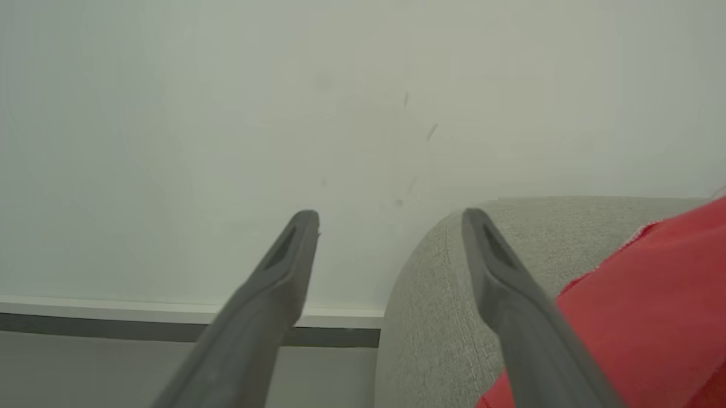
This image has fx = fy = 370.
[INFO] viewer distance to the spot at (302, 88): 391 mm
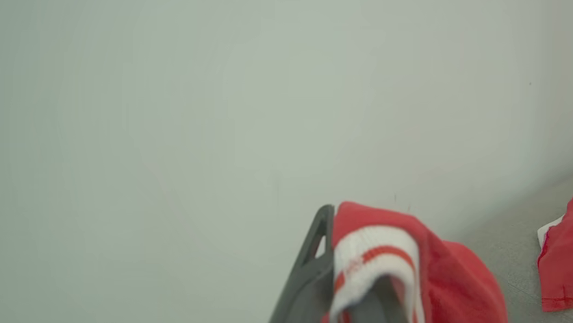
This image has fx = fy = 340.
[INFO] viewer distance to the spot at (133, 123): 464 mm
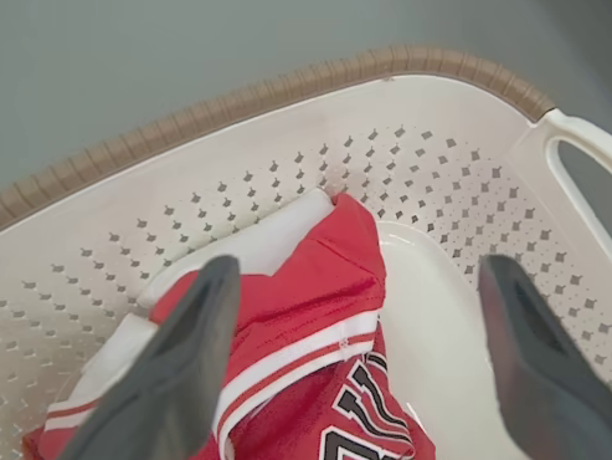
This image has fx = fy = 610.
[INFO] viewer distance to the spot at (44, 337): 285 mm
